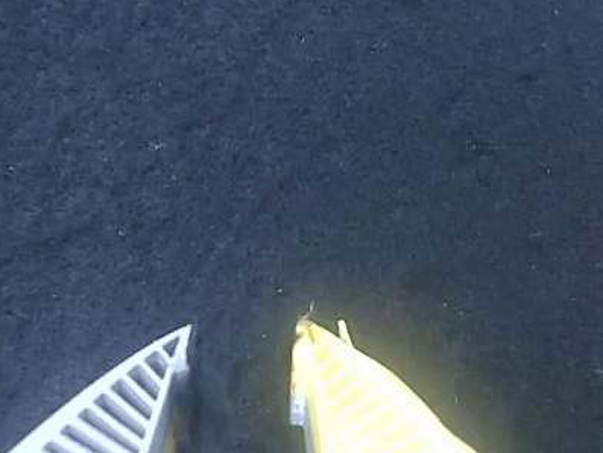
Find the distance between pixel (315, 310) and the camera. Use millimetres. 187 millimetres.
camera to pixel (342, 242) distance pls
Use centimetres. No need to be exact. 20 centimetres.
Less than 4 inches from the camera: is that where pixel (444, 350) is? No.
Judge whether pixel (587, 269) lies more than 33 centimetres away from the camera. No.
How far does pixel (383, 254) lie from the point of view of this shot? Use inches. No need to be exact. 8 inches.
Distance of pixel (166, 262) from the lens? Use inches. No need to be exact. 7 inches.
